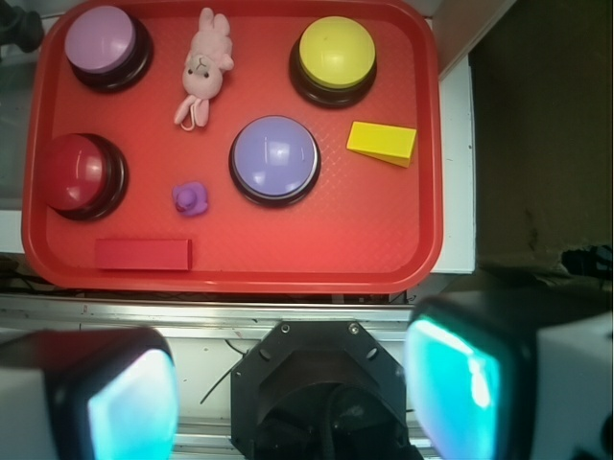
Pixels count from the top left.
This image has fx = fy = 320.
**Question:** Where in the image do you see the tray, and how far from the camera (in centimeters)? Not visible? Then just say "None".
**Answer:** (318, 264), 30 cm

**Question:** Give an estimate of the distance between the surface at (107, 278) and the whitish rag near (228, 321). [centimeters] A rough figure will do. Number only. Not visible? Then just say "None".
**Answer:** None

